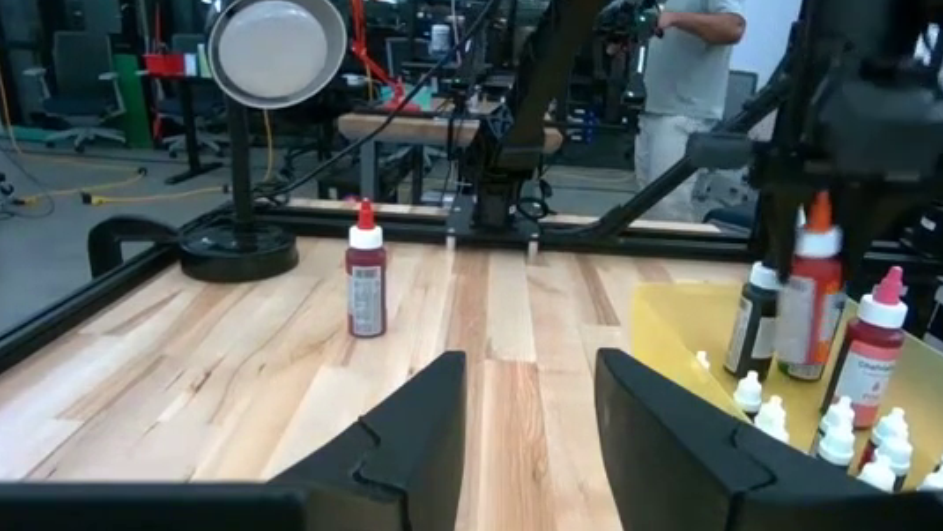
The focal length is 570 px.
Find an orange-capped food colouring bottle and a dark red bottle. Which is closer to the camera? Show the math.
Orange-capped food colouring bottle: at (809, 297), depth ≈ 39.7 cm
Dark red bottle: at (367, 246), depth ≈ 48.0 cm
Compare the depths: 39.7 < 48.0
Closer to the camera: orange-capped food colouring bottle
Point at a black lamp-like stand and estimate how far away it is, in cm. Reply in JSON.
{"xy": [242, 249], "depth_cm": 61.7}
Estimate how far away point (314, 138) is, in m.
3.28
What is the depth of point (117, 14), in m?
3.73
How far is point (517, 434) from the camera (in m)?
0.39
